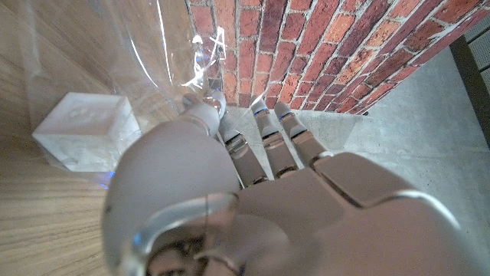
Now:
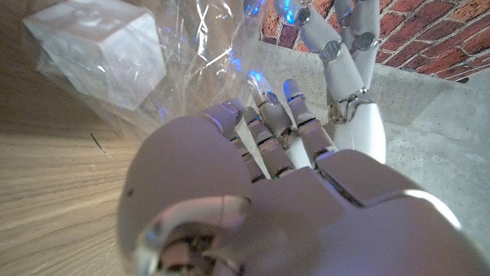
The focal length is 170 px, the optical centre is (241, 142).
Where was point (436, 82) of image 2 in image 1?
[351, 116]
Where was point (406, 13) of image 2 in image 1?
[312, 82]
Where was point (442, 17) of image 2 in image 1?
[333, 82]
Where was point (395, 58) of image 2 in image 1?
[319, 106]
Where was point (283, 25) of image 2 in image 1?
[239, 94]
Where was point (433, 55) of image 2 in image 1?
[340, 102]
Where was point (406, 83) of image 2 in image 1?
[332, 120]
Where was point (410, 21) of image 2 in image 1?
[317, 86]
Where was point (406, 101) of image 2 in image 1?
[336, 132]
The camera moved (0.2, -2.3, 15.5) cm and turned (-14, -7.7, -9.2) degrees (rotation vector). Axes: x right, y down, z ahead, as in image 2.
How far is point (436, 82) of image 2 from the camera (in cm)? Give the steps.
Match in image 1: (351, 116)
Lens distortion: small, but non-square pixels can throw off triangulation
Estimated depth: about 69.0 cm
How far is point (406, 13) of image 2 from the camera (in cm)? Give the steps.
Match in image 1: (312, 82)
Lens distortion: small, but non-square pixels can throw off triangulation
Estimated depth: about 46.2 cm
